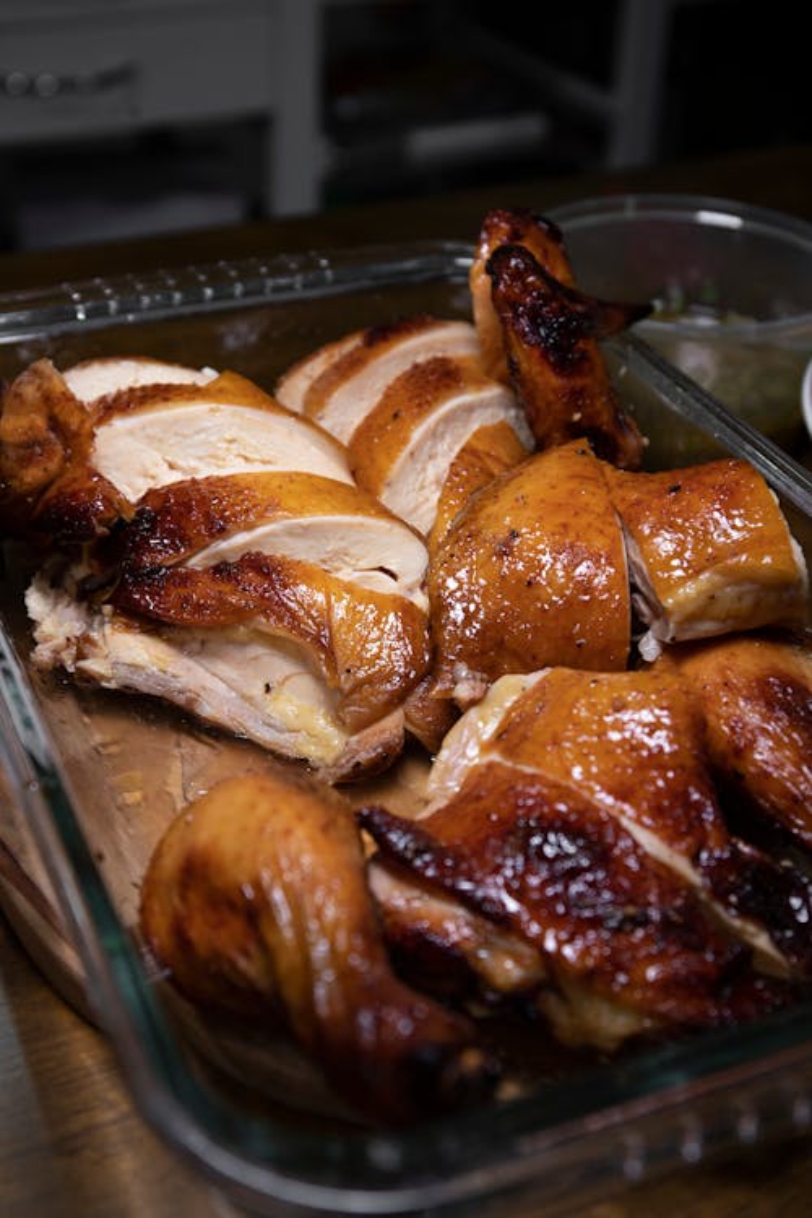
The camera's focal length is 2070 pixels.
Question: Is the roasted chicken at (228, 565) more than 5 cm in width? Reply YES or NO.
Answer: YES.

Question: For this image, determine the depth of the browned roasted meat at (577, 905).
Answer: About 51.1 cm.

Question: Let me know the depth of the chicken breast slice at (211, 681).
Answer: Roughly 61.4 cm from the viewpoint.

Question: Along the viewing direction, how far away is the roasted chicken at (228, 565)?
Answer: Depth: 61.2 cm.

